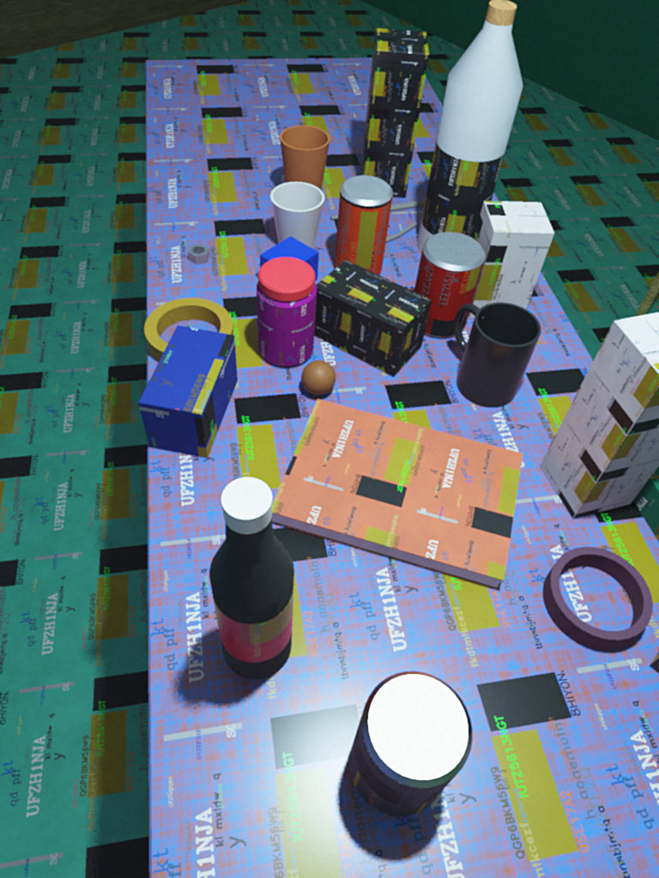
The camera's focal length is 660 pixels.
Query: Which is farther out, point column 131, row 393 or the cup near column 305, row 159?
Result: point column 131, row 393
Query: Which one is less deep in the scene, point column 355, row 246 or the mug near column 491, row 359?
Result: mug near column 491, row 359
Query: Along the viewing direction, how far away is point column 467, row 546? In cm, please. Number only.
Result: 62.8
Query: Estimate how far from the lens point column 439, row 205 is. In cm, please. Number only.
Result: 87.6
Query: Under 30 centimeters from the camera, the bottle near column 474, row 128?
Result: no
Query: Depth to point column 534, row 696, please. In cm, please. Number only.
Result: 56.3
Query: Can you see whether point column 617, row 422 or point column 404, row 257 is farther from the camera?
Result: point column 404, row 257
